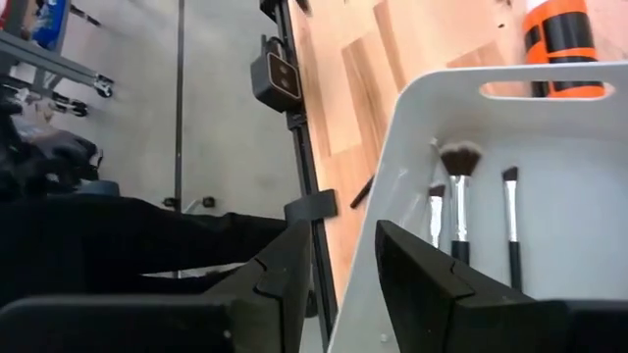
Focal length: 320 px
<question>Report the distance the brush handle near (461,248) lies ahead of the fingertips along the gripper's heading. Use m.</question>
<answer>0.090 metres</answer>
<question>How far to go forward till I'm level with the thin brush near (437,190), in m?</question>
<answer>0.125 metres</answer>
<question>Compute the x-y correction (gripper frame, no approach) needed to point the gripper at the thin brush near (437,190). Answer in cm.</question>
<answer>8.1 centimetres right, then 3.6 centimetres down</answer>
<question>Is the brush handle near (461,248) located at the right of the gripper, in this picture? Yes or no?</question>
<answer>Yes</answer>
